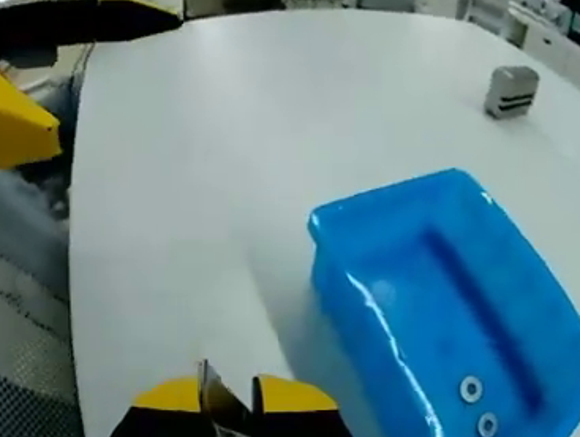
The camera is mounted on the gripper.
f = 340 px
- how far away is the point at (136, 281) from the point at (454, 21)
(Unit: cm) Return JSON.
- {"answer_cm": 112.9}
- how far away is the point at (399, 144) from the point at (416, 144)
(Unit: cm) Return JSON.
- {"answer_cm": 2.1}
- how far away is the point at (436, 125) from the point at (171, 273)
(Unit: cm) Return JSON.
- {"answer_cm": 31.2}
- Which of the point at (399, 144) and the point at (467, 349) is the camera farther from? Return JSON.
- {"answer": "point at (399, 144)"}
